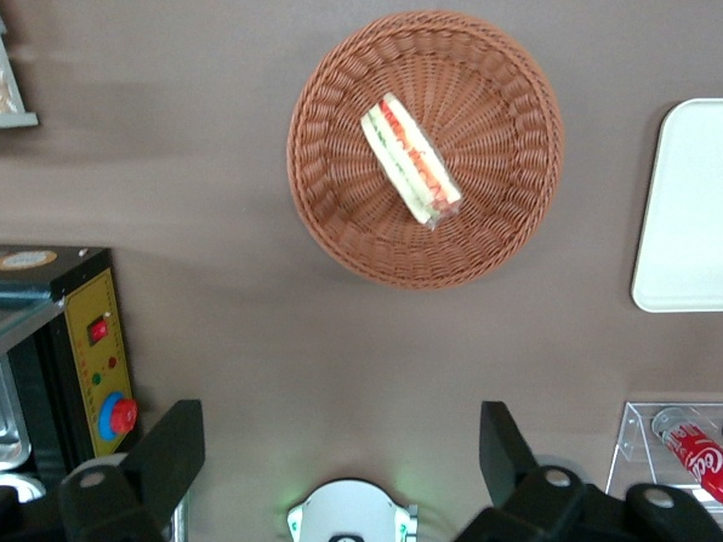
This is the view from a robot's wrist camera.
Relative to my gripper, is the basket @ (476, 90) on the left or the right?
right

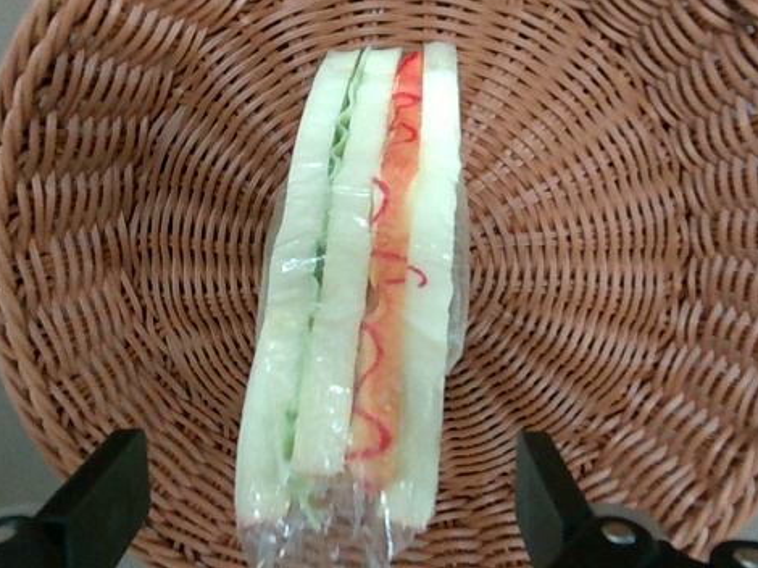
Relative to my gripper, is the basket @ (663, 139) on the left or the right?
right

